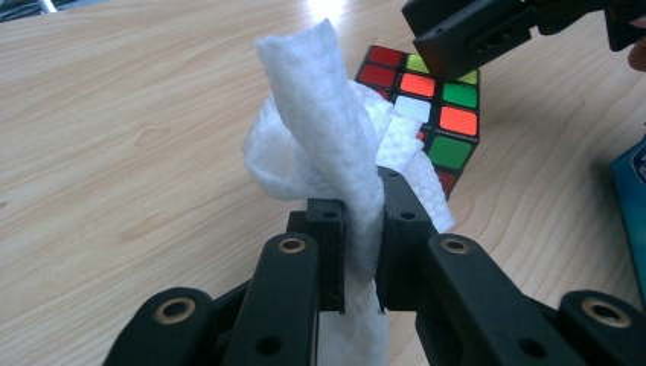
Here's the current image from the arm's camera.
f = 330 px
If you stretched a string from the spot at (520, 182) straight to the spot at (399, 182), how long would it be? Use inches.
~5.4 in

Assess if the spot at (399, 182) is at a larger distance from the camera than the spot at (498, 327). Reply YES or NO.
YES

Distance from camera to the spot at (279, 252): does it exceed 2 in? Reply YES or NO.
YES

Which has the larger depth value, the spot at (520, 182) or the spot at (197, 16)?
the spot at (197, 16)

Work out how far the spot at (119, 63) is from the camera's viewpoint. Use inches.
~9.4 in

